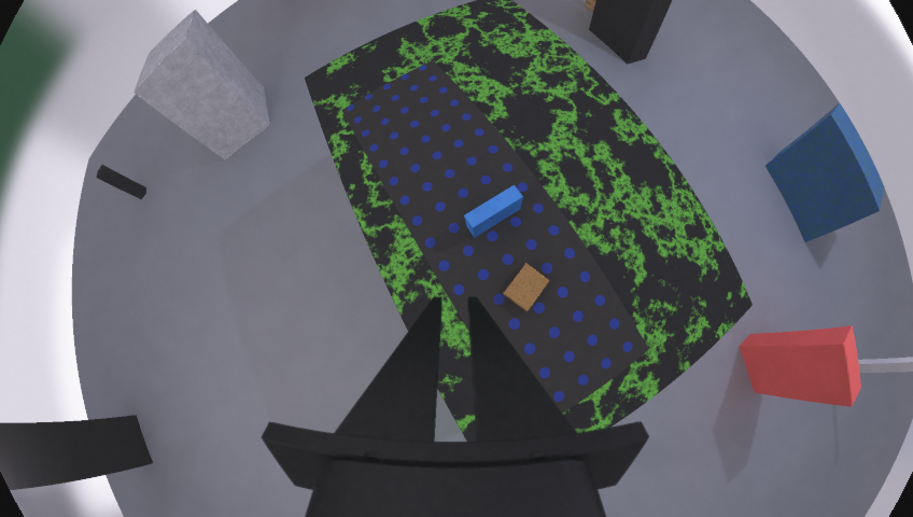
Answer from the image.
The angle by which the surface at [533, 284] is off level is 0 deg.
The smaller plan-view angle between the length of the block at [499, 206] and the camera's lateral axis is 32 deg.
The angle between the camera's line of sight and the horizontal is 76 deg.
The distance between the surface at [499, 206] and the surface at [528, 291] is 0.13 m.
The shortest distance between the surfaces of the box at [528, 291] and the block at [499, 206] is 0.08 m.
